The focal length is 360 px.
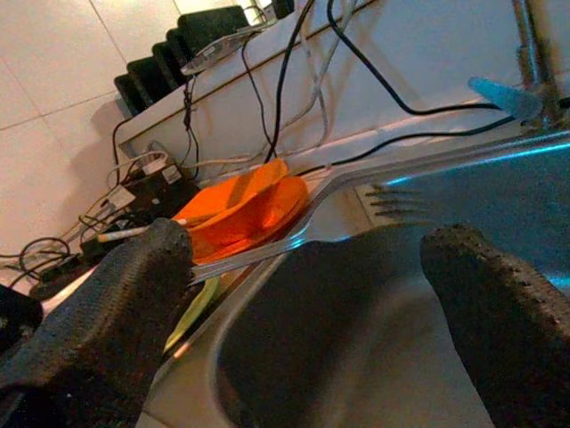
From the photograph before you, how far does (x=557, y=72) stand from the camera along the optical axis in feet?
1.26

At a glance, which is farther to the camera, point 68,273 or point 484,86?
point 68,273

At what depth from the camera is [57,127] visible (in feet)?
2.74

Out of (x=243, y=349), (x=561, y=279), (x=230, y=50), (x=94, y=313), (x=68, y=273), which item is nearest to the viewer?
(x=94, y=313)

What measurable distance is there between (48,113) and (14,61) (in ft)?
0.40

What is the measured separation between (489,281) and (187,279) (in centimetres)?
7.0

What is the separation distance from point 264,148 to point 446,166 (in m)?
0.33

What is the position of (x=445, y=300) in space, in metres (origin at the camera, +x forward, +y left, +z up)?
(0.089, -0.040, -0.023)

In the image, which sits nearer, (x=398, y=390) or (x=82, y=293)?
(x=82, y=293)

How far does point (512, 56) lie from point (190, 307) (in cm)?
43.0

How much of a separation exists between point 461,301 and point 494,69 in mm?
417

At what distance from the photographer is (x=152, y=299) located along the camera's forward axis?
0.244 feet

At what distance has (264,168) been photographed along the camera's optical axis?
545 mm

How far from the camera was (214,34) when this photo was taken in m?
0.70

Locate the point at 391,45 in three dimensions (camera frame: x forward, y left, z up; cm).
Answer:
(44.5, -13.3, 20.2)

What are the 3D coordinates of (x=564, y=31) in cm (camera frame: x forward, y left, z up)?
(36.8, -28.7, 18.1)

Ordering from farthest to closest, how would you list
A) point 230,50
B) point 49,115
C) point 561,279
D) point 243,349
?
1. point 49,115
2. point 230,50
3. point 561,279
4. point 243,349

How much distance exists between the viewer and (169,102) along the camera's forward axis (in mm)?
731

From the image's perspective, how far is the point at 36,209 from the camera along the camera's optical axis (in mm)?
789

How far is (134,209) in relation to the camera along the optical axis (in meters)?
0.79

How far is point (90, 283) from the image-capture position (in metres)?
0.07

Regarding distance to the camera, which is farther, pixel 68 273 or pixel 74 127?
pixel 74 127

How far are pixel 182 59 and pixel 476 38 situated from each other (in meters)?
0.55
